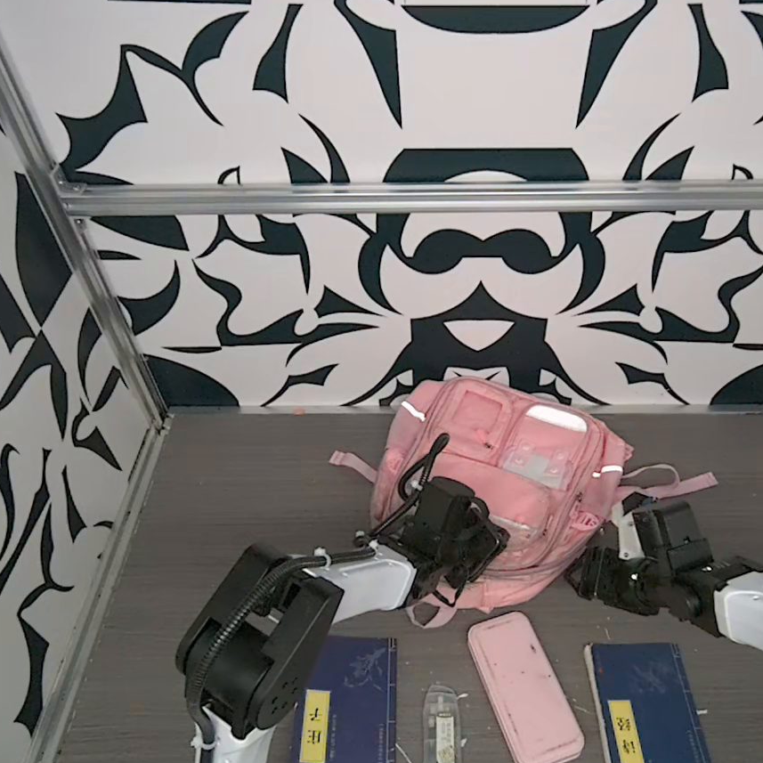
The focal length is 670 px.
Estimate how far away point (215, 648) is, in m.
0.473
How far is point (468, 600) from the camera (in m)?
0.955
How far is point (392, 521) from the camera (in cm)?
80.9
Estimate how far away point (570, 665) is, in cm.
92.8
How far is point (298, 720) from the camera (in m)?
0.853
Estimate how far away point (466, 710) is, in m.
0.891
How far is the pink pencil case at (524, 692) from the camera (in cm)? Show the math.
Physical size: about 9.2 cm
Edge pixels: (492, 707), (555, 676)
Apparent size = sqrt((555 - 492)^2 + (707 - 676)^2) = 70 px
Depth = focal length * physical size / apparent size = 670 * 9.2 / 70 = 88.1 cm
